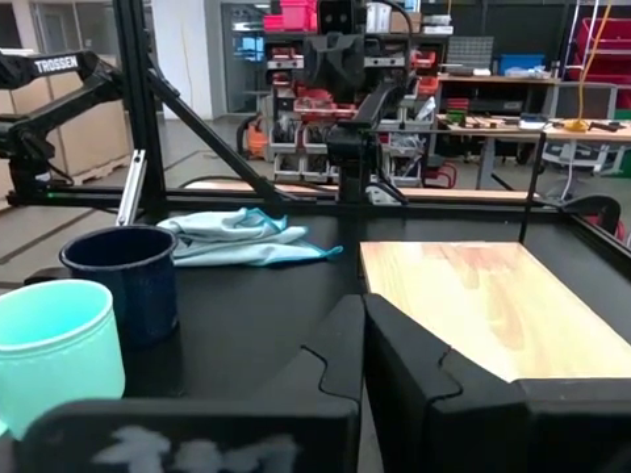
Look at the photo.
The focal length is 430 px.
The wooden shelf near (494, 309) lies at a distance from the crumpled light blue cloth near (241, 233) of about 0.327 m.
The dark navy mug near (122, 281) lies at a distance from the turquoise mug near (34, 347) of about 0.111 m.
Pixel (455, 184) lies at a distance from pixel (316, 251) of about 2.909 m.
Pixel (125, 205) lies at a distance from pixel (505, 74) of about 3.551 m.
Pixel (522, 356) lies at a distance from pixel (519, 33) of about 3.967 m.
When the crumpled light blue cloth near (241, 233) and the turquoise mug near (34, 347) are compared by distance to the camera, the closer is the turquoise mug.
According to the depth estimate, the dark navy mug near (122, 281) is 0.361 m from the camera.
